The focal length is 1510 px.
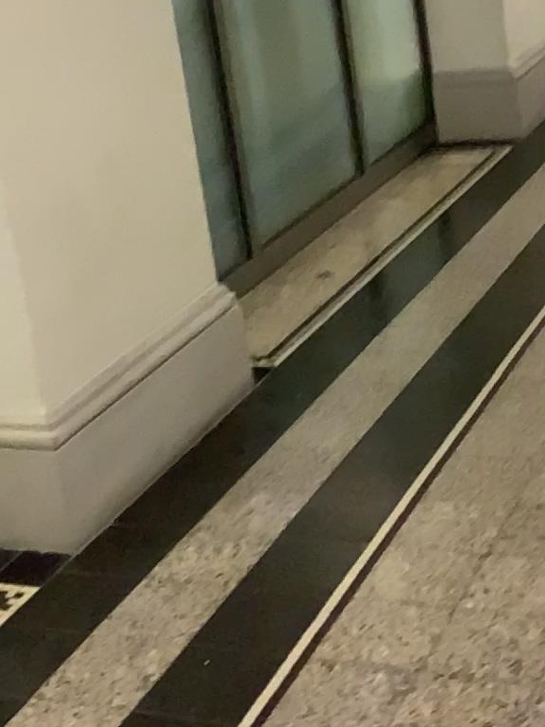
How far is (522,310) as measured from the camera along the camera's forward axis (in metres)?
4.14

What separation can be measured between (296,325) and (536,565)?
1576 mm

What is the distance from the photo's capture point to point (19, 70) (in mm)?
2993

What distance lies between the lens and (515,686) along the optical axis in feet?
8.21

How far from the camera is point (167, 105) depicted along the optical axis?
3549mm

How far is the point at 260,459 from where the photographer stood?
11.4 feet

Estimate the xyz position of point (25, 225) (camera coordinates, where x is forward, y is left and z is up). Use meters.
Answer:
(3.05, 0.50, 0.28)

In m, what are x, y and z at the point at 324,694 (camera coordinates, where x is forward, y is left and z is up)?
(2.57, -0.09, -0.54)

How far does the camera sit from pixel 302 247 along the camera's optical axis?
190 inches

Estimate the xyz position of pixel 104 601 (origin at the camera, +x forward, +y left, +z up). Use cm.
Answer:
(298, 32, -45)

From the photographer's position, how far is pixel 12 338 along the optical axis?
310 centimetres

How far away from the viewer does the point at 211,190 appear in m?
4.11

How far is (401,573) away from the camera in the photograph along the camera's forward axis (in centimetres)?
291
